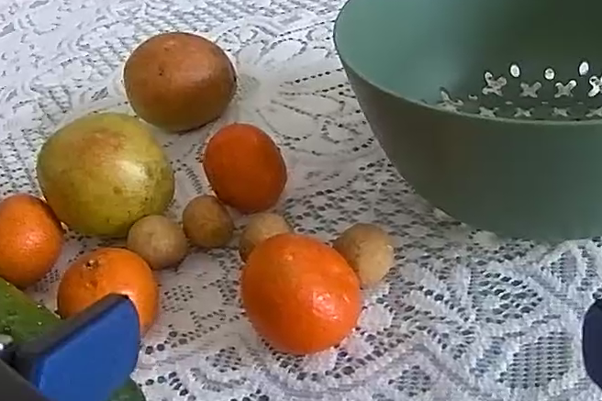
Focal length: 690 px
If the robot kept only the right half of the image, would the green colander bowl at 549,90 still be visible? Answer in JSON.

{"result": "yes"}

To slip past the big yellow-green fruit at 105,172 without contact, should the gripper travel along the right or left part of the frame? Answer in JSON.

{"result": "right"}

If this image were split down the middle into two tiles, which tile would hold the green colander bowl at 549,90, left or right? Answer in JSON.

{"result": "right"}

